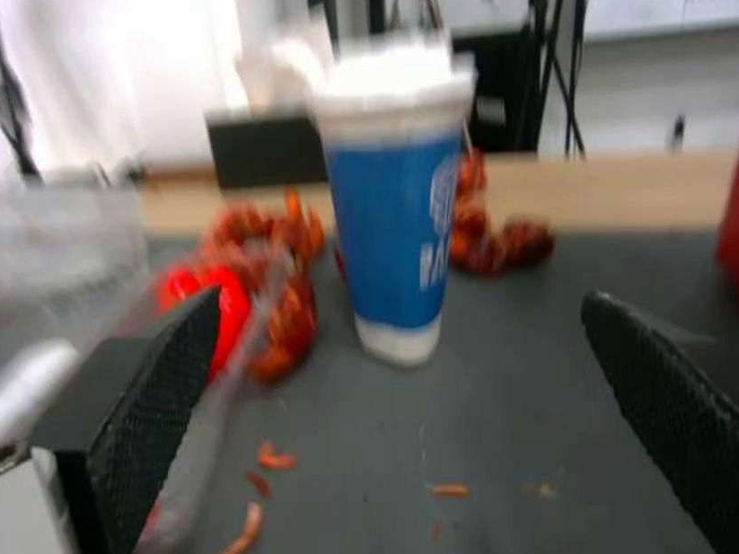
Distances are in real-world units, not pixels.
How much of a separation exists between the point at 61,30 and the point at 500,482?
83.6cm

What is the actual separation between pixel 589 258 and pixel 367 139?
20.9 centimetres

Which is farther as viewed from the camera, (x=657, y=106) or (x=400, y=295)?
(x=657, y=106)

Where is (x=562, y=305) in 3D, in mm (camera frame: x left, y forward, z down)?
(-123, 277, 14)

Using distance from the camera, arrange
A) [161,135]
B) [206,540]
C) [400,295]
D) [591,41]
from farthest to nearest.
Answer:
1. [591,41]
2. [161,135]
3. [400,295]
4. [206,540]

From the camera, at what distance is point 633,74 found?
2.20m

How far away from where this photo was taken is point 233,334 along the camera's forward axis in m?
0.26

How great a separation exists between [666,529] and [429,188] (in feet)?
0.46

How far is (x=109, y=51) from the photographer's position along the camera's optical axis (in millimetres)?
685

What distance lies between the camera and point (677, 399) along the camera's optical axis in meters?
0.09

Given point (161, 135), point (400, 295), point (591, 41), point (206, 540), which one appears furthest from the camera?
point (591, 41)

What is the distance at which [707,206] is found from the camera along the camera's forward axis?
41.0 cm

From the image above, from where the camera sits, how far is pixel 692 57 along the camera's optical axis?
2.13 metres

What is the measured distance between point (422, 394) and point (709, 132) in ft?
8.89

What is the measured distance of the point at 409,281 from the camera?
0.23 m

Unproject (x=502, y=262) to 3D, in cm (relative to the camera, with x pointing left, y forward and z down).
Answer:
(-9.7, 32.0, -0.8)

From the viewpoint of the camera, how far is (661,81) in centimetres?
219.0

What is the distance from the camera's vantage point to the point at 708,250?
1.041 ft

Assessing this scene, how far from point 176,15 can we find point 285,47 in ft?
0.61

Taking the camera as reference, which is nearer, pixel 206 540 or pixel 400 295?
pixel 206 540

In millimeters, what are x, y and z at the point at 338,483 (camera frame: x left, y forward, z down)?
(14, 196, 70)
